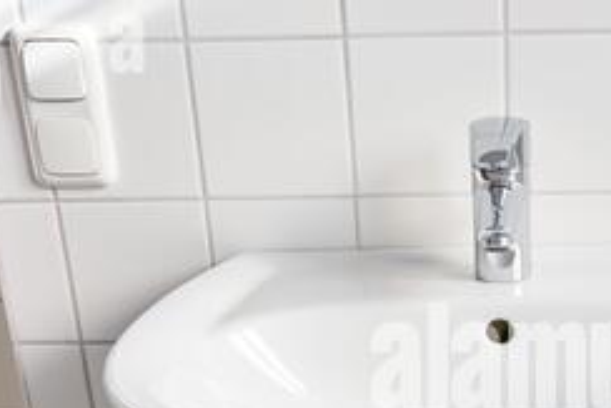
Q: How far away does point <291, 173> sit from the point where this was shot? Give it in cm.
A: 133
Q: What depth does the camera see the switch plate at <63, 106> at? Give it in cm.
A: 130
Q: Point <159, 31> — depth? Give it in cm.
A: 128
Q: Would point <567, 271> be more than 100cm from the camera in this shot? Write 1 for yes and 0 for no.
A: 1
Q: Give the depth of point <136, 113> relative to the camera. Give it in cm.
A: 131
Q: Kindly provide the distance between point <567, 271> and the switch plate at <63, 106>. Give it in cm.
A: 47
